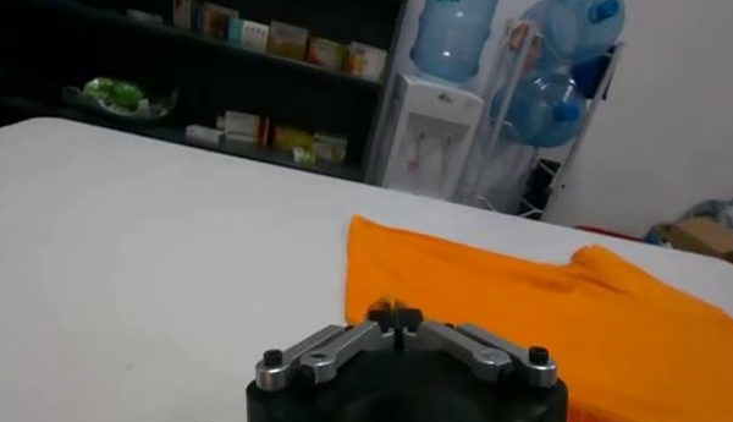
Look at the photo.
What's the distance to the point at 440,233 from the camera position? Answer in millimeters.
The depth is 558mm.

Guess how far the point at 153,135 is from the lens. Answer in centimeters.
Roughly 153.1cm from the viewpoint.

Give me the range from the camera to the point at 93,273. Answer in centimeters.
I'd say 33.3cm.

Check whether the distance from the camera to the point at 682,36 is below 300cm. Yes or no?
yes

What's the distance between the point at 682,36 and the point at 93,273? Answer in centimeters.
227.2cm

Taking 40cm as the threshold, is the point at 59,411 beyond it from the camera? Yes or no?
no

